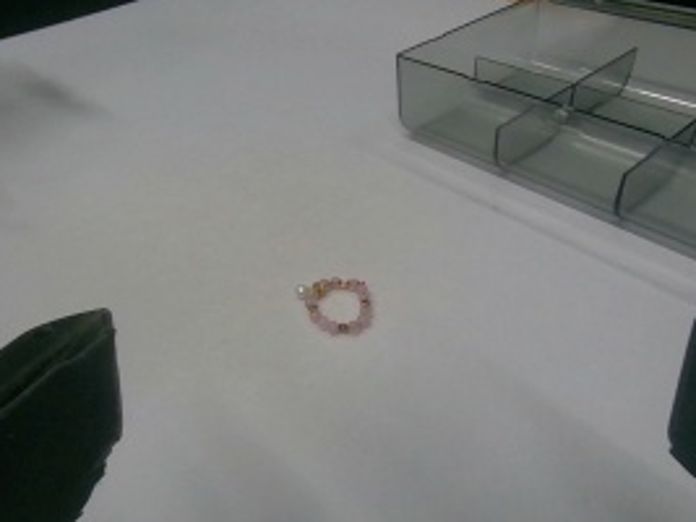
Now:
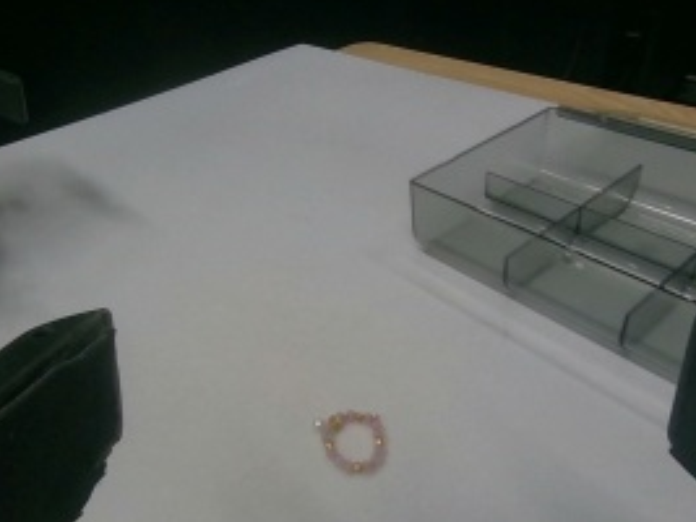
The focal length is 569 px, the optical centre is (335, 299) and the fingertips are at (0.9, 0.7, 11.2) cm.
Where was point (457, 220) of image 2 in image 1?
[446, 105]
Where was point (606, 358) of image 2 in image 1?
[600, 228]
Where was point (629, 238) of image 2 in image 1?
[625, 111]
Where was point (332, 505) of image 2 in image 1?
[316, 362]
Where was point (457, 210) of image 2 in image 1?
[446, 85]
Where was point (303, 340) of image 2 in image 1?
[284, 217]
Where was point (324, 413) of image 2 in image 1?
[307, 280]
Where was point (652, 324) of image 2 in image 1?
[650, 193]
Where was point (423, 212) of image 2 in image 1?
[410, 94]
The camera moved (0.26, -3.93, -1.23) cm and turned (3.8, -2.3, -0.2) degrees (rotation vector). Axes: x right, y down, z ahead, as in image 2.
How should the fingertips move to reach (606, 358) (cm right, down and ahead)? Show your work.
In image 1: (600, 228)
Lens distortion: small
With the camera's turn undone = (600, 228) rotated by (-3.8, 2.3, 0.2) degrees = (627, 266)
Disparity in y = 266 - 358 = -92 px
Pixels from centre = 266 - 299 = -33 px
Depth = (focal length * move down - pixels from centre * move ahead) / disparity = (569 * (-3.93) - (-33) * (-1.23)) / (-92) = (-2236.17 - 40.59) / (-92) = -2276.76 / (-92) = 24.7 cm
Right of the camera = (x - centre x) * depth / focal length = (606 - 335) * 24.7 / 569 = 11.8 cm
Down from the camera = (y - centre y) * depth / focal length = (358 - 299) * 24.7 / 569 = 2.6 cm
Offset = (right, down, depth) - fingertips = (11.8, 2.6, 24.7) - (0.9, 0.7, 11.2) = (10.9, 1.9, 13.5) cm
Would the fingertips close on that exact spot? no
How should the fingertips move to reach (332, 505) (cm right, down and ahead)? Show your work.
In image 1: (316, 362)
Lens distortion: small
With the camera's turn undone = (316, 362) rotated by (-3.8, 2.3, 0.2) degrees = (338, 400)
Disparity in y = 400 - 505 = -105 px
Pixels from centre = 400 - 299 = 101 px
Depth = (focal length * move down - pixels from centre * move ahead) / disparity = (569 * (-3.93) - 101 * (-1.23)) / (-105) = (-2236.17 - (-124.23)) / (-105) = -2111.94 / (-105) = 20.1 cm
Right of the camera = (x - centre x) * depth / focal length = (332 - 335) * 20.1 / 569 = -0.1 cm
Down from the camera = (y - centre y) * depth / focal length = (505 - 299) * 20.1 / 569 = 7.3 cm
Offset = (right, down, depth) - fingertips = (-0.1, 7.3, 20.1) - (0.9, 0.7, 11.2) = (-1.0, 6.6, 8.9) cm
Would the fingertips close on that exact spot? no
